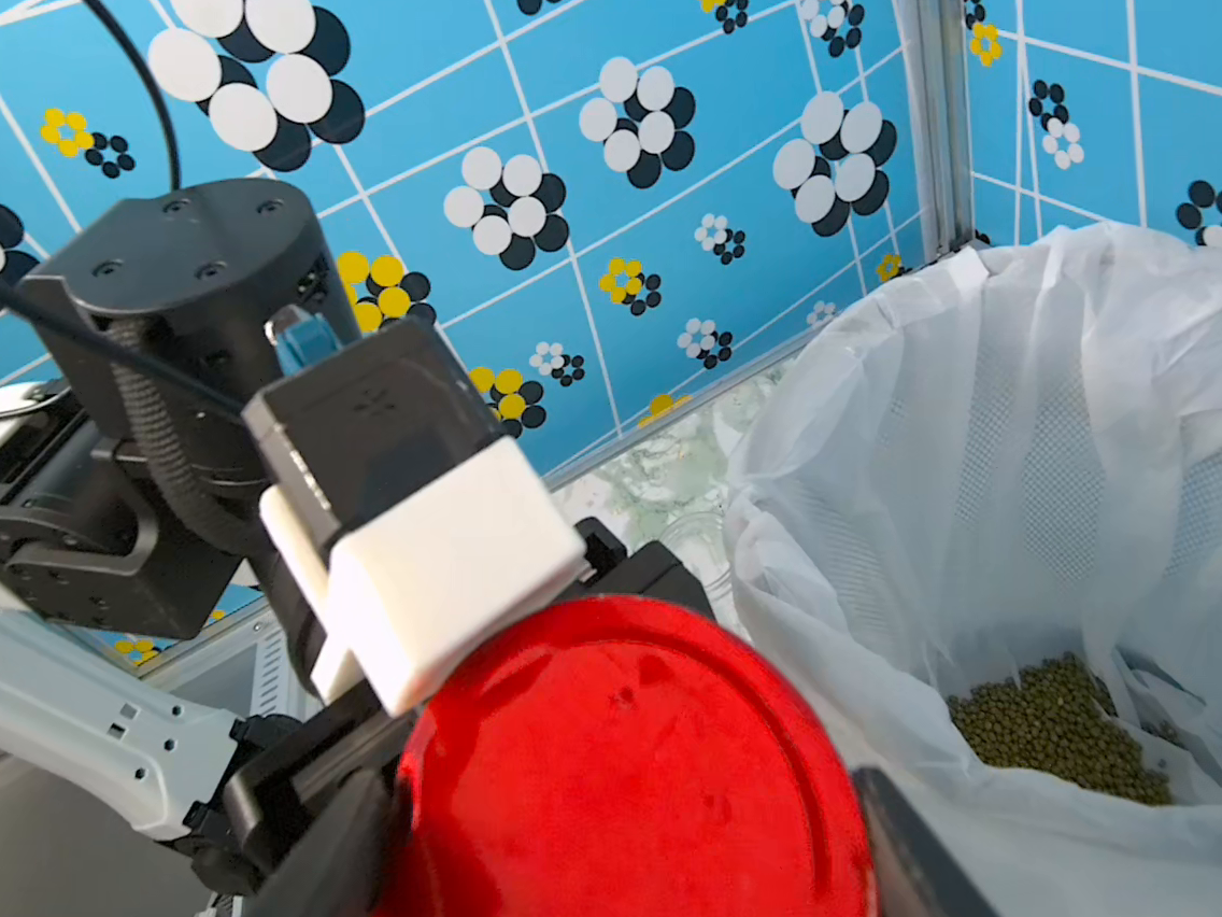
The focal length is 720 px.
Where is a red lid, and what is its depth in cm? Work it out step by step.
Position in the image: (628, 898)
Edge pixels: (409, 829), (864, 829)
Span in the image = 864 - 409 = 455 px
Physical span ≈ 5.1 cm
Distance = focal length · physical span / span in the image = 720 · 5.1 / 455 = 8.1 cm
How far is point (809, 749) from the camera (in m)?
0.085
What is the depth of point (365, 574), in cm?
9.1
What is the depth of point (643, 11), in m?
0.593
